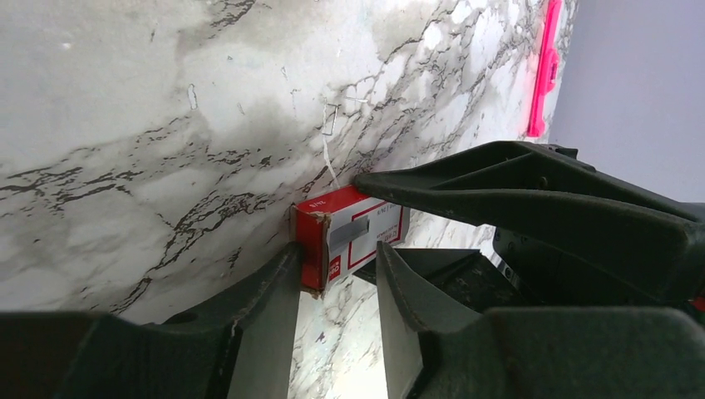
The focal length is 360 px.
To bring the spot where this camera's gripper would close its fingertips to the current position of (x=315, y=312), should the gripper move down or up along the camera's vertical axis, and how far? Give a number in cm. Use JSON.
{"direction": "down", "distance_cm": 3.5}

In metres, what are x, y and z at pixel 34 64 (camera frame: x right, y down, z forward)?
(-0.065, -0.028, 0.072)

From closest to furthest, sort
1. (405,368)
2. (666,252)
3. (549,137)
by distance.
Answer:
(405,368) → (666,252) → (549,137)

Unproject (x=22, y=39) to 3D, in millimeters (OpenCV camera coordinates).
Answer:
(-65, -32, 70)

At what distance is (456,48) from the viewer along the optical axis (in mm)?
229

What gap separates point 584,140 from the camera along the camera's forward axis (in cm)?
62.6

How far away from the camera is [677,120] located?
21.30 inches

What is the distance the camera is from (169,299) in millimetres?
111

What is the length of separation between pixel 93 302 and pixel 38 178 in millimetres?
35

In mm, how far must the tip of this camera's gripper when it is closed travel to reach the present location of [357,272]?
35

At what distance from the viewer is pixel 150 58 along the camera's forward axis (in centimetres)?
8.9

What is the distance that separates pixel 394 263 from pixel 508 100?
0.302 meters

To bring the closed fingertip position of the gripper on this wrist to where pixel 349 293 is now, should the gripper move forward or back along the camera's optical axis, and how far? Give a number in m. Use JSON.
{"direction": "forward", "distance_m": 0.052}

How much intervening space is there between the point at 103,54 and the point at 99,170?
27mm

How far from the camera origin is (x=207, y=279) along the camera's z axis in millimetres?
121

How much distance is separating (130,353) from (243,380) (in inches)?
1.32

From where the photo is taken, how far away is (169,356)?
0.154 feet

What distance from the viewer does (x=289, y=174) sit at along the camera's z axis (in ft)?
0.456

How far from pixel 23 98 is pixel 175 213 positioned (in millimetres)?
43

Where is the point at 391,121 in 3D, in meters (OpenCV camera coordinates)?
(0.019, -0.043, 0.189)

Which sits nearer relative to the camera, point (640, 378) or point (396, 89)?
point (640, 378)

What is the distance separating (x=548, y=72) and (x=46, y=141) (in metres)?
0.473

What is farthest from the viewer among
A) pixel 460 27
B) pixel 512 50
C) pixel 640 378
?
pixel 512 50

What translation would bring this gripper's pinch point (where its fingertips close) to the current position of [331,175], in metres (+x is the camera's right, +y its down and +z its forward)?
(-0.004, -0.031, 0.011)

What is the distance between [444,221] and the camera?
298mm

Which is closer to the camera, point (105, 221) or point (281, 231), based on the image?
point (105, 221)

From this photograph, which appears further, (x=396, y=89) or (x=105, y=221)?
(x=396, y=89)
